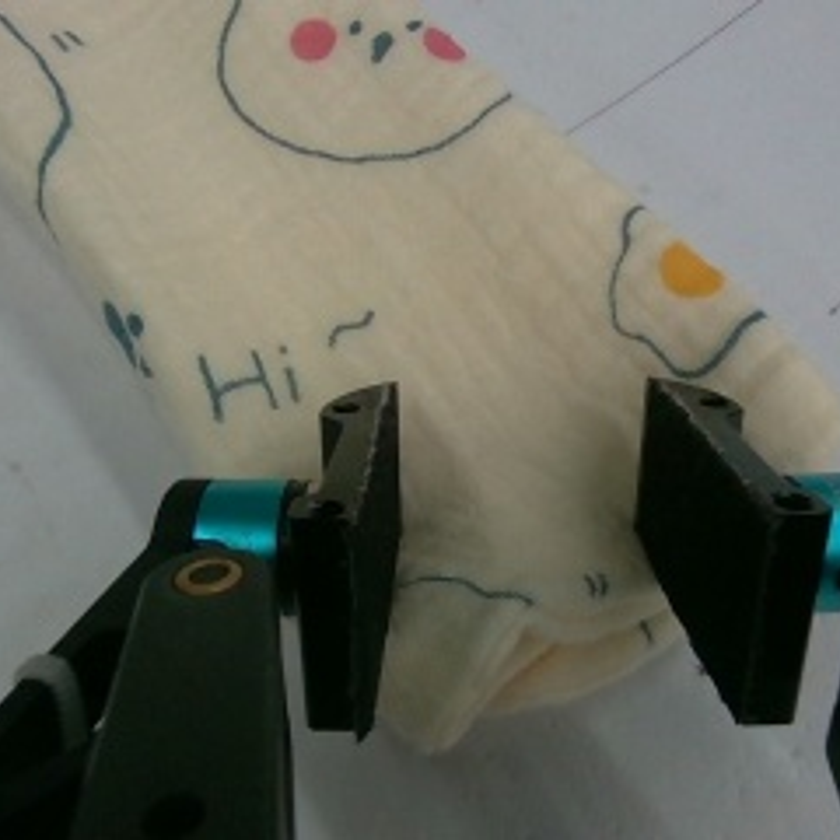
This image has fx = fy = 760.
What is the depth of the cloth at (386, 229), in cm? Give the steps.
True span ~ 7.3 cm
Edges: (161, 401), (537, 115)
Span in the image = sqrt((537 - 161)**2 + (401 - 115)**2) = 472 px
Depth = focal length * true span / span in the image = 760 * 7.3 / 472 = 11.8 cm
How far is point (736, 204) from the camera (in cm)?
13.2
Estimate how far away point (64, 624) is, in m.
0.110
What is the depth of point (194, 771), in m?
0.047
